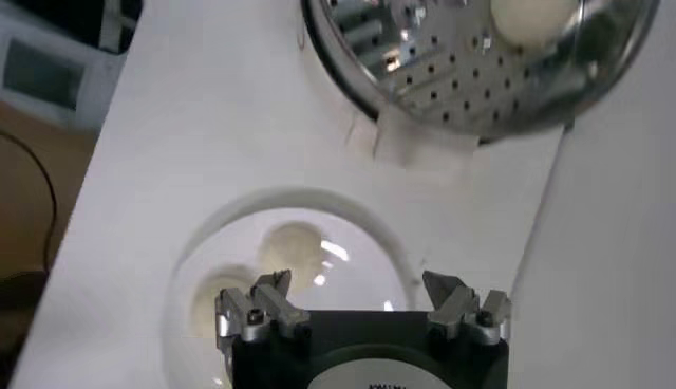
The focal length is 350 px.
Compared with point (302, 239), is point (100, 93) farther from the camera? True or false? true
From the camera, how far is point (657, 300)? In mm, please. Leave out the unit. 438
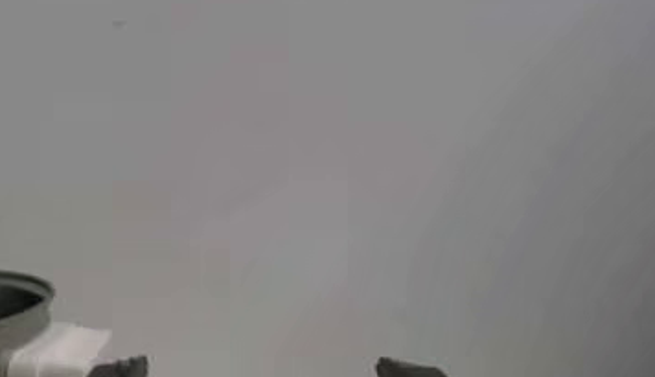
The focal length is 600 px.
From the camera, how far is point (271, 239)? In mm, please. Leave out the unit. 672
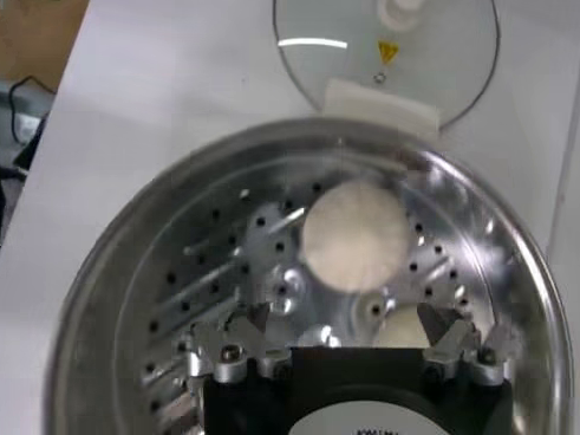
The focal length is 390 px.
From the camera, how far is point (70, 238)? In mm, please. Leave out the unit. 429
